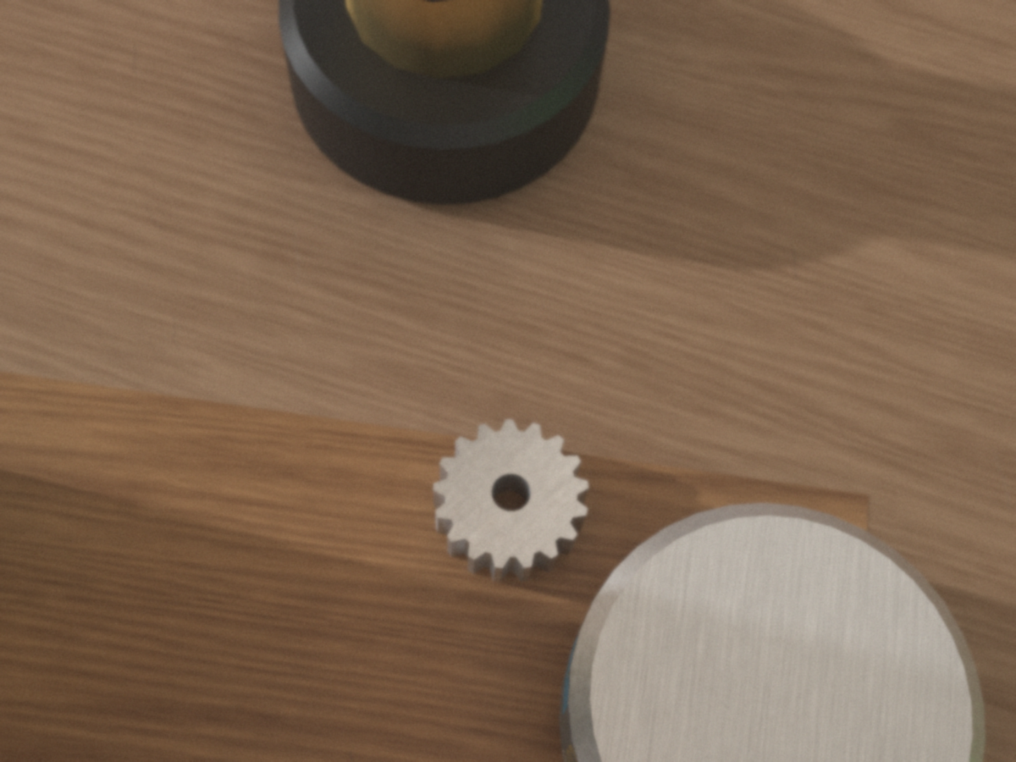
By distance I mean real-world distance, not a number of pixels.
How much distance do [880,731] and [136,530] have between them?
0.170 metres

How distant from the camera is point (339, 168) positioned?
35.8 cm

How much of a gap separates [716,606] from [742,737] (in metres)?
0.027

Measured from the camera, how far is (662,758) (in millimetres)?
276

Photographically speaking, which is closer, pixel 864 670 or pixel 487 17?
pixel 864 670

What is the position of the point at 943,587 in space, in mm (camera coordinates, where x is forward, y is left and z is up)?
(327, -102, -48)

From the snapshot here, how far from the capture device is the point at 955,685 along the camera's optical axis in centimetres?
28.3

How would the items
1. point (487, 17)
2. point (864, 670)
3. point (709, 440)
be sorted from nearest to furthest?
point (864, 670) < point (487, 17) < point (709, 440)

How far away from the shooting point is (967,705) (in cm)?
28.2

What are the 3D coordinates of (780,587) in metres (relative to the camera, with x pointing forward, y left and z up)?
(0.290, -0.056, -0.043)

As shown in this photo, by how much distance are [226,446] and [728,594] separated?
124mm

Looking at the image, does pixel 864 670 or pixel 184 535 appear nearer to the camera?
pixel 864 670

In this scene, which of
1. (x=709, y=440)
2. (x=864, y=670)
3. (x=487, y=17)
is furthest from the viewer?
(x=709, y=440)

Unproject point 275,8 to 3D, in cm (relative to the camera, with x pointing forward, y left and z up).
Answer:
(38.0, 6.3, 10.1)

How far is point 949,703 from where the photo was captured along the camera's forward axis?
11.10 inches

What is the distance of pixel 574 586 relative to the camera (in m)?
0.324

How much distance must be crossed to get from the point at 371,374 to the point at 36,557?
8.8 cm

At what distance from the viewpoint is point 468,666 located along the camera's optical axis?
316 mm

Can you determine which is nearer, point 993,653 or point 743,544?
point 743,544

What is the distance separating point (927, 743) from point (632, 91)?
0.605 ft

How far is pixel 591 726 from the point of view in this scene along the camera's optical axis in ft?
0.912

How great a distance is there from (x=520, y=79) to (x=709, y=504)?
111 millimetres

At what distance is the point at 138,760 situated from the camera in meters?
0.306
